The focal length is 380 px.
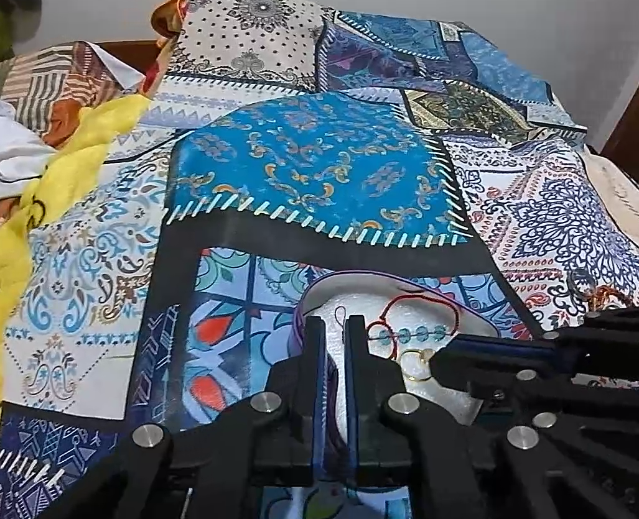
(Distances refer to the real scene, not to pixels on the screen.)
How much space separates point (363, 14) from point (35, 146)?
27.78 inches

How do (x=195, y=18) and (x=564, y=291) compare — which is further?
(x=195, y=18)

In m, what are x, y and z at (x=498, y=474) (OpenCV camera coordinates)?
(0.035, 0.045, 0.063)

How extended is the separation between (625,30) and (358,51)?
6.182ft

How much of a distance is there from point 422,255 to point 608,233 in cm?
16.0

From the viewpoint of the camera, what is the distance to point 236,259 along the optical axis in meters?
0.207

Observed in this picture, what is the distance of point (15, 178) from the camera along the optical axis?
42.3 cm

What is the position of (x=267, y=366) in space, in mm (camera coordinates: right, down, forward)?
(-26, 52, 180)

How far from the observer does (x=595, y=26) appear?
1266 mm

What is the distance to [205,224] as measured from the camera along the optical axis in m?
0.221

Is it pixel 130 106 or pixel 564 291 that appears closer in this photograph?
pixel 564 291

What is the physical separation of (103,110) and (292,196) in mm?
370

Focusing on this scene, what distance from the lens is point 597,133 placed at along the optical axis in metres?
1.838

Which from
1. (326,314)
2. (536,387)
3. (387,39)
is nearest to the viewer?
(536,387)

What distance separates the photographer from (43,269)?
0.676 ft

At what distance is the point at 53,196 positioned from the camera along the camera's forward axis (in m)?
0.292

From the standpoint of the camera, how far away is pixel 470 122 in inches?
17.53

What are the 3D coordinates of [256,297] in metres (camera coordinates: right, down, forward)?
(-0.034, 0.020, 0.201)

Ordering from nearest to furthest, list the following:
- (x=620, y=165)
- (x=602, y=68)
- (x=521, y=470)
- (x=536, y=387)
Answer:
(x=521, y=470) → (x=536, y=387) → (x=602, y=68) → (x=620, y=165)

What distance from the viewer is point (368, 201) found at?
27.6 cm

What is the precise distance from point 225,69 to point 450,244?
0.410 m

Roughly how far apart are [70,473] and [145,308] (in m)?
0.106

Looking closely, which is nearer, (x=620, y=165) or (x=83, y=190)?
(x=83, y=190)
